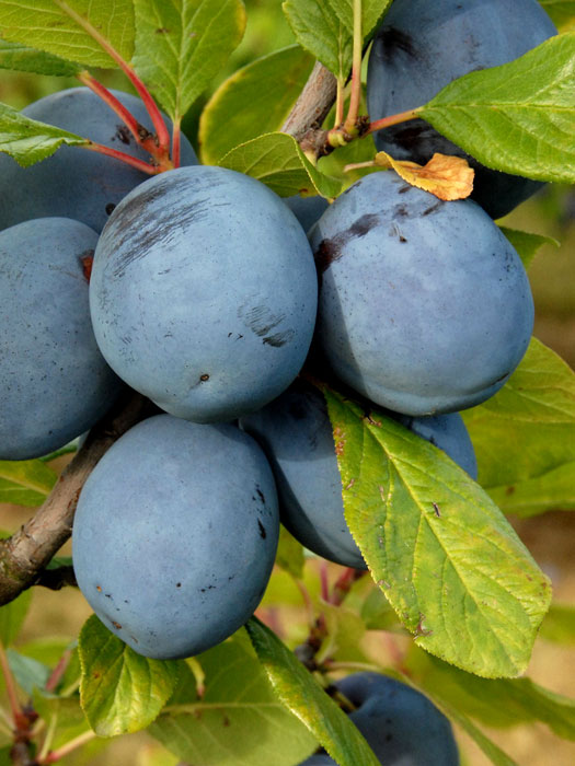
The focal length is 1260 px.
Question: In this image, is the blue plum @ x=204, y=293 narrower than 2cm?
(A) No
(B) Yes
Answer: (A)

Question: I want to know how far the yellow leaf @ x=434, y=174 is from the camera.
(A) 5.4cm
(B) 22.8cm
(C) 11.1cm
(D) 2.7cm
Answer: (B)

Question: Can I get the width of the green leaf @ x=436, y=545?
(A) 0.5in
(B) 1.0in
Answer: (B)

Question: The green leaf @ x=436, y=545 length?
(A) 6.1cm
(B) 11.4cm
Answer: (A)

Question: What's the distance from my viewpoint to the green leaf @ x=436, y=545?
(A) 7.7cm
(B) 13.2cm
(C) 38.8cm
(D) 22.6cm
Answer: (D)

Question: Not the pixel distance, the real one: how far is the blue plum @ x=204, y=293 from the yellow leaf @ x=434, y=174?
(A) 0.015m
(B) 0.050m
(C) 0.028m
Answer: (B)

